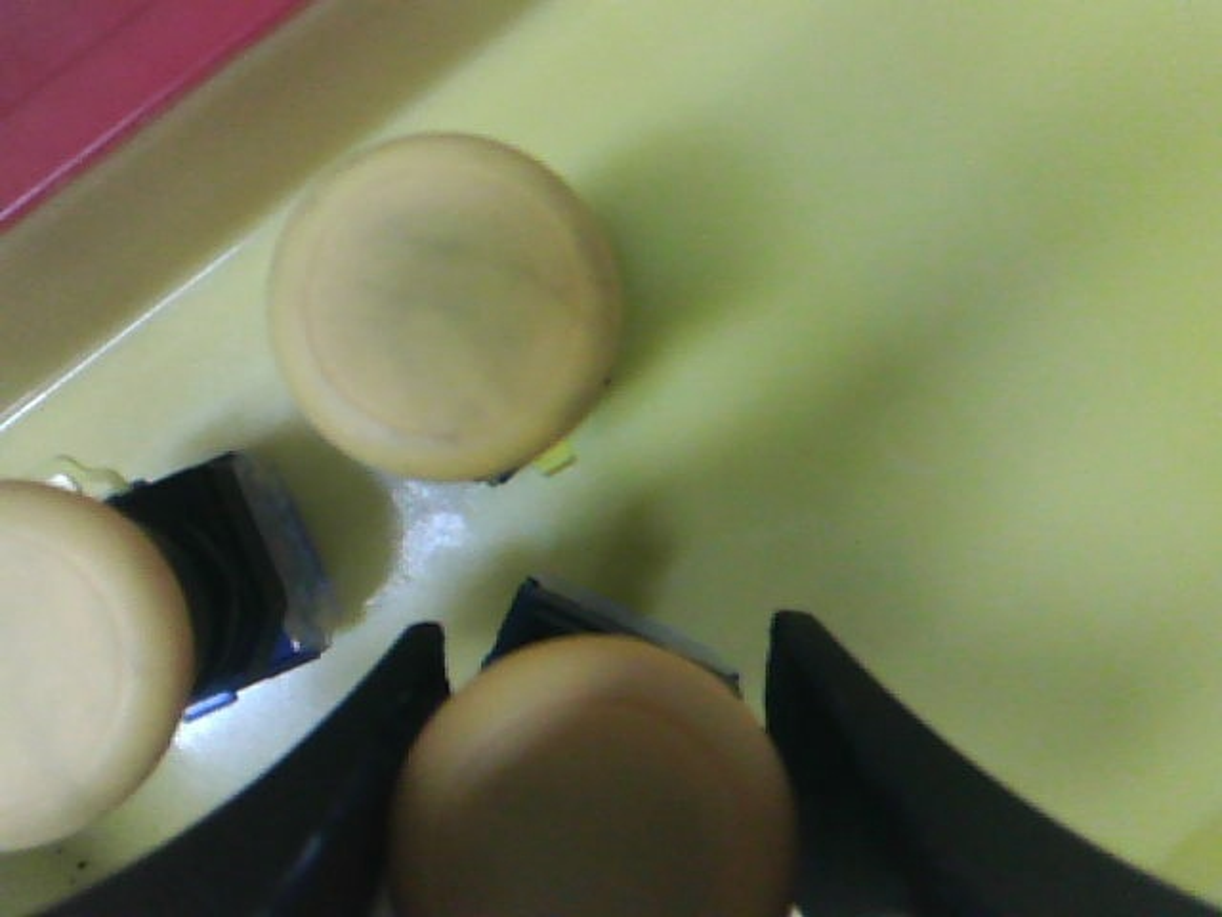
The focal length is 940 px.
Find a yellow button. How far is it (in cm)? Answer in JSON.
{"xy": [96, 625], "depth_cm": 9.9}
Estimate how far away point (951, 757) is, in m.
0.08
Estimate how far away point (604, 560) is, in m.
0.18
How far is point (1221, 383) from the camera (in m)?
0.18
